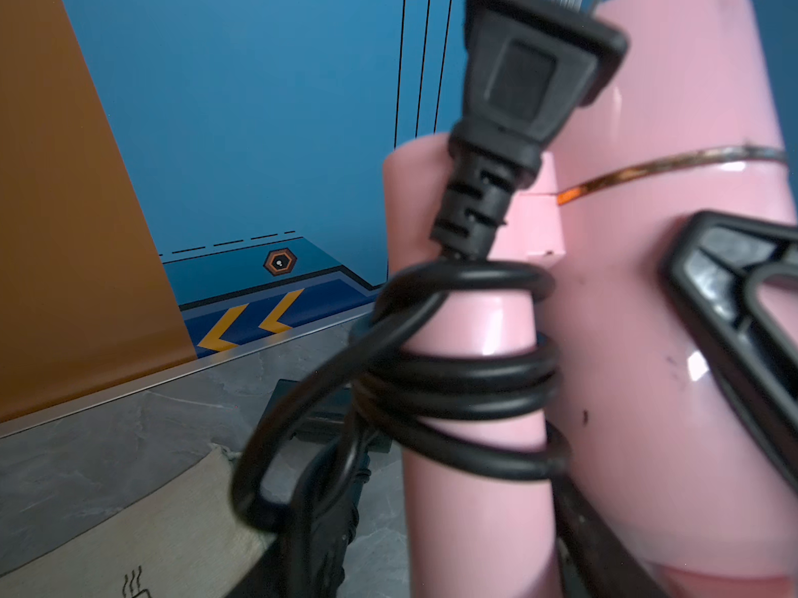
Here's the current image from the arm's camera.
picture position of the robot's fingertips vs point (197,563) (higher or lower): Higher.
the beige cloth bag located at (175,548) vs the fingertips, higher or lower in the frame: Lower.
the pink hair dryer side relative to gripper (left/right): Right.
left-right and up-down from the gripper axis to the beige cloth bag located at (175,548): Left by 26.1 cm / down by 26.8 cm.
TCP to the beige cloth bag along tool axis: 12.4 cm.
